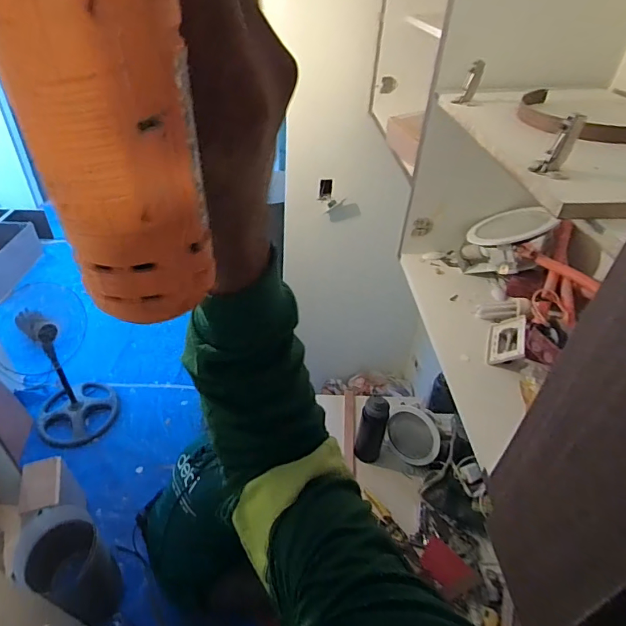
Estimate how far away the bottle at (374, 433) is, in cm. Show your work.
Edges: (379, 395), (364, 463)
Real size ~ 21.6 cm
Size in pixels = sqrt((379 - 364)**2 + (463 - 395)**2) = 70 px
Focal length ~ 430 px
Depth = focal length * real size / size in pixels = 430 * 21.6 / 70 = 132.7 cm
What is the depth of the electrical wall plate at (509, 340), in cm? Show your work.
Edges: (507, 319), (507, 363)
Real size ~ 9.0 cm
Size in pixels = 363 - 319 = 44 px
Depth = focal length * real size / size in pixels = 430 * 9.0 / 44 = 88.0 cm
